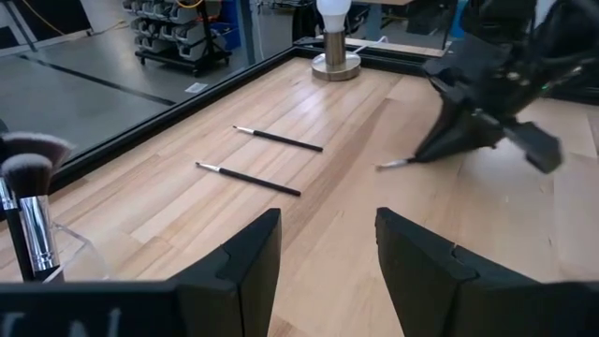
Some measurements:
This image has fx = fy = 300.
Q: Sweeping across the picture rightward, which of the handle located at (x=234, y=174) or the silver ferrule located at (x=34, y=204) gets touched first?
A: the silver ferrule
Q: Packing a shelf left to right in the order shown in the photo, does the handle go in after or before the silver ferrule?
A: after
Q: Suppose a person claims the handle is closer to the lens than the silver ferrule. Is that person right or wrong?
A: wrong
Q: A robot ignoring depth compares the image sizes of the handle and the silver ferrule. Would it overestimate or underestimate the true size of the silver ferrule relative to the handle?
A: overestimate
